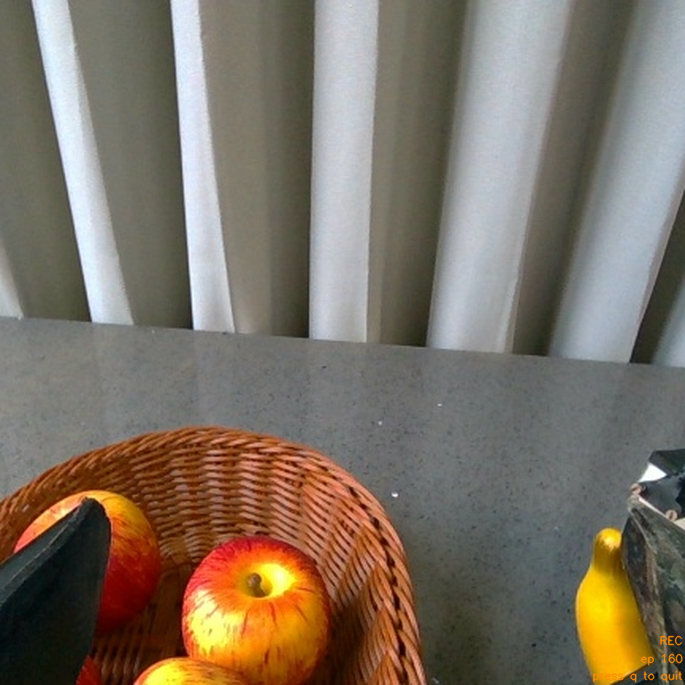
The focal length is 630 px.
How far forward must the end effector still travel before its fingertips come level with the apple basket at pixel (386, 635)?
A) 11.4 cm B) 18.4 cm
A
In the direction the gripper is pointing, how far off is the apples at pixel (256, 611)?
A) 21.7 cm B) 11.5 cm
B
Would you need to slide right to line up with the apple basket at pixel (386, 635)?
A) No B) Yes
B
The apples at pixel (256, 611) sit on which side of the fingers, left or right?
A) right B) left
B
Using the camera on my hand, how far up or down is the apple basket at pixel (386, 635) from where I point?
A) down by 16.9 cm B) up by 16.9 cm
A
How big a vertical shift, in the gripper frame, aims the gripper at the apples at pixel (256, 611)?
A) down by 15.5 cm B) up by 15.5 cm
A
